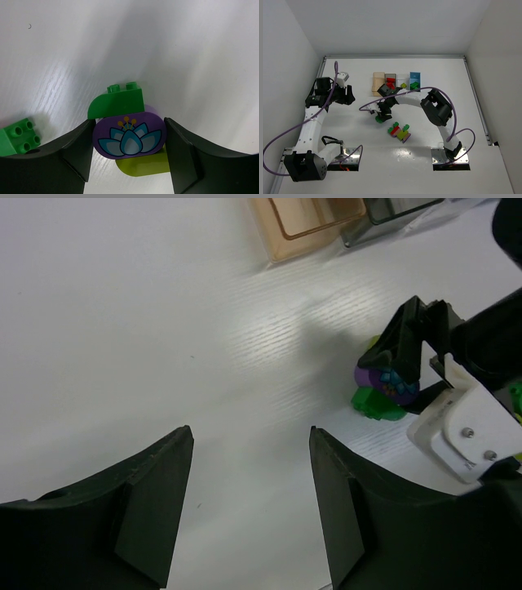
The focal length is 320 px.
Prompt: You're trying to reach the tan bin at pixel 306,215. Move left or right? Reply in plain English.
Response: Easy: right.

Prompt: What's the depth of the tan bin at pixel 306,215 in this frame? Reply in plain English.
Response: 33.5 centimetres, roughly.

